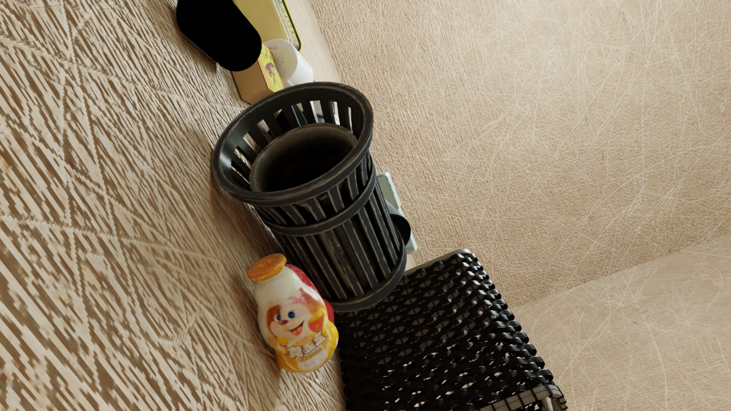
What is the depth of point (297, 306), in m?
0.446
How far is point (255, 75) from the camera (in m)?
0.745
